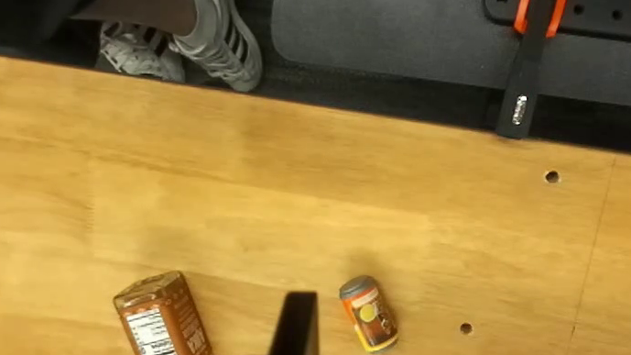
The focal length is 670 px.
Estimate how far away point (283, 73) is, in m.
1.26
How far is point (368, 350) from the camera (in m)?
0.51
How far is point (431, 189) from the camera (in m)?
0.50
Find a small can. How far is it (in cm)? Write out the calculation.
Position in the image: (362, 296)
Opposite edges: (354, 278), (386, 348)
Size in the image = √((386 - 354)² + (348 - 278)²) = 77 px
Actual size ≈ 5.8 cm
Distance from the camera = focal length × actual size / size in the image = 670 × 5.8 / 77 = 50.5 cm
